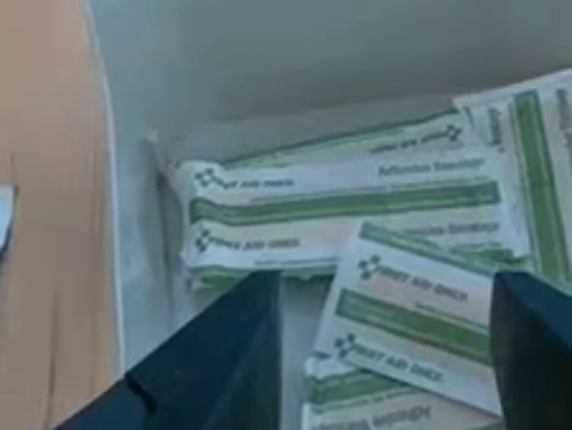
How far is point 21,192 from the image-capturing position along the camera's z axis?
238mm

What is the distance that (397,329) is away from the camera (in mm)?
202

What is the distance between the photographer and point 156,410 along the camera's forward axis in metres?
0.07

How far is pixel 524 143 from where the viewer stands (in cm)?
22.7

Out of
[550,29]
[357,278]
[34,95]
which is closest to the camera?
[357,278]

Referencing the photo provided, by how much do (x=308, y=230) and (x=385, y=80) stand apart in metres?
0.06

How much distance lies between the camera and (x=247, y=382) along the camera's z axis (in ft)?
0.26

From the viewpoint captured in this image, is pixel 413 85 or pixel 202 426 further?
pixel 413 85

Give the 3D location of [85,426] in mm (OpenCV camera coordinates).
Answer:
(-16, 17, 67)

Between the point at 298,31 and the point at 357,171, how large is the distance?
1.62 inches

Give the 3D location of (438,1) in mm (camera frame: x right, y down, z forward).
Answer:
(42, -59, 221)

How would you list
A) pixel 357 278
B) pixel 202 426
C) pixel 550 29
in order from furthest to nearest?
1. pixel 550 29
2. pixel 357 278
3. pixel 202 426

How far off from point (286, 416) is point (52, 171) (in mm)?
101

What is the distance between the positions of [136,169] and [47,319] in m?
0.05

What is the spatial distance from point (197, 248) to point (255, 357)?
0.13m

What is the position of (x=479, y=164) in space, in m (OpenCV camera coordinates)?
(0.053, -0.014, 0.223)

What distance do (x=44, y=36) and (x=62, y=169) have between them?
0.06 metres

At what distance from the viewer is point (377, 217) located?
0.21m

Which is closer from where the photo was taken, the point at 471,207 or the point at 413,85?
the point at 471,207

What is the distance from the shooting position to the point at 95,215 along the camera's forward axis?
0.770ft

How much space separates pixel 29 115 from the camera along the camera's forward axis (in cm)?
25.4

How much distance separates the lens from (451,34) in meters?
0.23
